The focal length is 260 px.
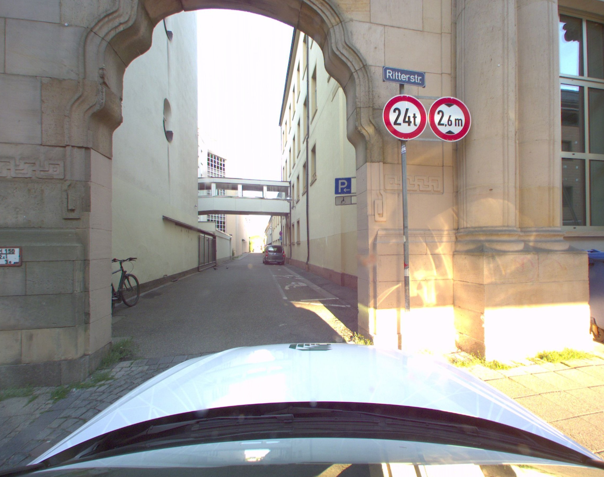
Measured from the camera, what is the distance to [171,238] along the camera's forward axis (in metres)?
9.78

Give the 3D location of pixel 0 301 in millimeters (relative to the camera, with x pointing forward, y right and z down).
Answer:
(2710, -3138, 653)

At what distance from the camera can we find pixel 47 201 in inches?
114

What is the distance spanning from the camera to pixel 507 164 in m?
3.34

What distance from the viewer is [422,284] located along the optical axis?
3513 mm

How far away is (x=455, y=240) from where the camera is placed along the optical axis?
358 centimetres

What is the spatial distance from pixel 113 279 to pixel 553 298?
5726mm

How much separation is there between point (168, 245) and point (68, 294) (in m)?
7.01

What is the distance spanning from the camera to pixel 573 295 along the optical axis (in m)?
3.31

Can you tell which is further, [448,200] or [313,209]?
[313,209]

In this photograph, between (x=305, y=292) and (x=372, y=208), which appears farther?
(x=305, y=292)

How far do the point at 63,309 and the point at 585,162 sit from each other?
8106 mm

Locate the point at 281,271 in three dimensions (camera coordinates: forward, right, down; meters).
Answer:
(14.84, -1.14, 1.93)

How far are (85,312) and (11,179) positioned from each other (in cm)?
163

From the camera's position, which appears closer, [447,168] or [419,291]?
[419,291]

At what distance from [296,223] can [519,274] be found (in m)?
16.5

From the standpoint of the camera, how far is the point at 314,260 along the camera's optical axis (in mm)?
13111

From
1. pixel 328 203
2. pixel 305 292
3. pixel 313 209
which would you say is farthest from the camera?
pixel 313 209

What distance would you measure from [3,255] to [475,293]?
5351mm

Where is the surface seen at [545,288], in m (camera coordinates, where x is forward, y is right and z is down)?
(3.25, 3.18, 0.65)

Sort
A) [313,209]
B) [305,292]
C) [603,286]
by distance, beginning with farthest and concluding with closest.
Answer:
[313,209]
[305,292]
[603,286]

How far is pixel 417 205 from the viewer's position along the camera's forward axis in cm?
366

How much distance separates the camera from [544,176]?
3433 millimetres
